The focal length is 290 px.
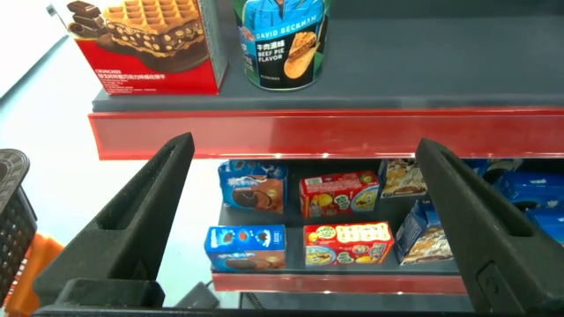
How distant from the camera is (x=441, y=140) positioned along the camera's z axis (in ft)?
0.739

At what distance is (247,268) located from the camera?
0.500 m

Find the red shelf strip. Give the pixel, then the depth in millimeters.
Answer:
(370,136), 224 millimeters

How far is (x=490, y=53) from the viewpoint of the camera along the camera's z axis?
0.256m

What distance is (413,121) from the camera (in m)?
0.216

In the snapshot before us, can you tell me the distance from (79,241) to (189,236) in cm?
112.0

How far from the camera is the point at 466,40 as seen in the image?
0.883 feet

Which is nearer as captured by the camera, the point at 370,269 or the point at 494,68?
the point at 494,68

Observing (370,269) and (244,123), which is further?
(370,269)

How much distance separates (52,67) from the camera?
1871mm

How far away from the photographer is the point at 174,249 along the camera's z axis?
3.572ft

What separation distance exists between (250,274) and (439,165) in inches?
17.92

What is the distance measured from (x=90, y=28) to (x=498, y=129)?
300 mm

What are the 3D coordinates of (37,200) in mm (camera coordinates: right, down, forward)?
(-1108, 173, 1297)

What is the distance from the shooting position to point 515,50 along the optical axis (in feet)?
0.843

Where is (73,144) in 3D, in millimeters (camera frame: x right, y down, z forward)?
(-1075, -91, 1480)

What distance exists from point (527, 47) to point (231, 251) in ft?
1.454
